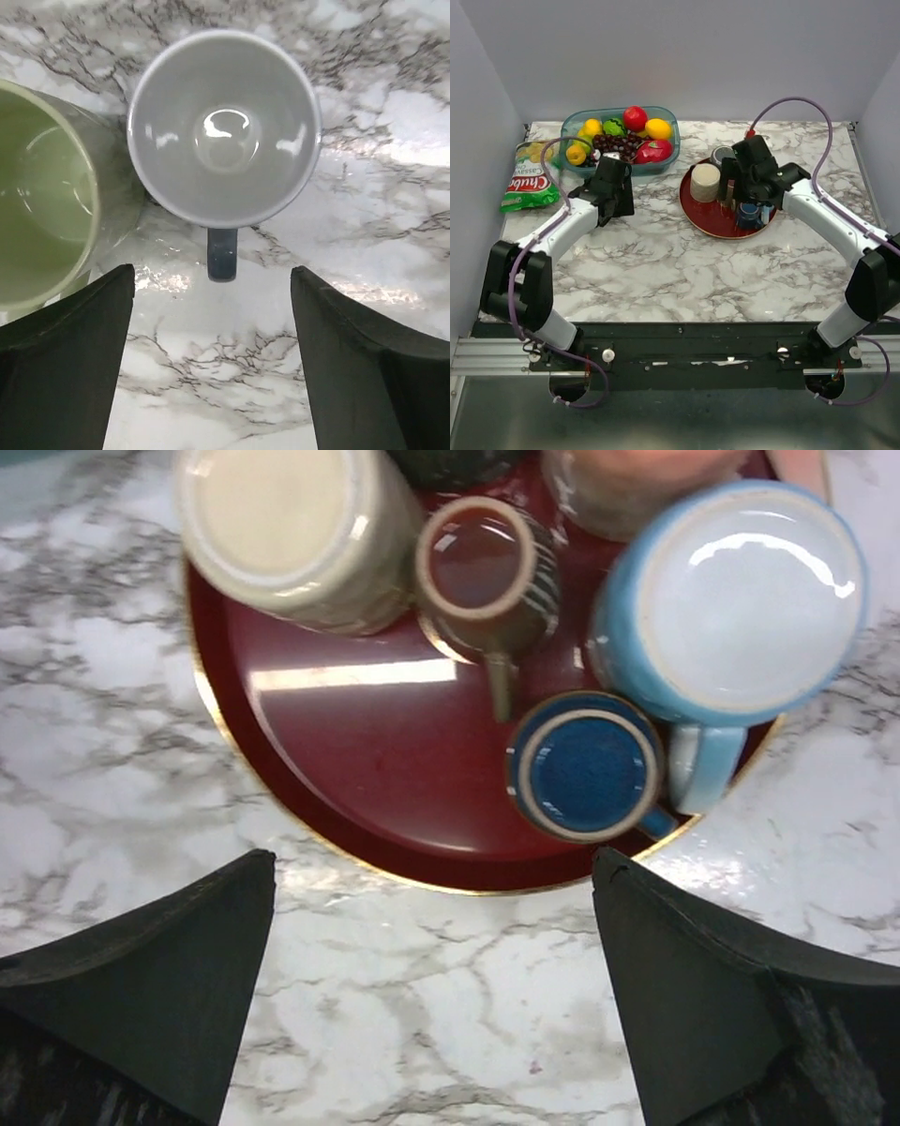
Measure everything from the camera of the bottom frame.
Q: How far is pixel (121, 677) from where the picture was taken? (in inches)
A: 12.6 in.
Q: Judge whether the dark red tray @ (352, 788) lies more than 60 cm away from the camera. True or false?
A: False.
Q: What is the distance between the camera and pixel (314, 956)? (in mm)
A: 333 mm.
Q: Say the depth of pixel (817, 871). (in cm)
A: 28.2 cm.
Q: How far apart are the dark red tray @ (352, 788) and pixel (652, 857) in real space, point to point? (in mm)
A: 166 mm.
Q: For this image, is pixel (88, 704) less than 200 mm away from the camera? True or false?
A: False.
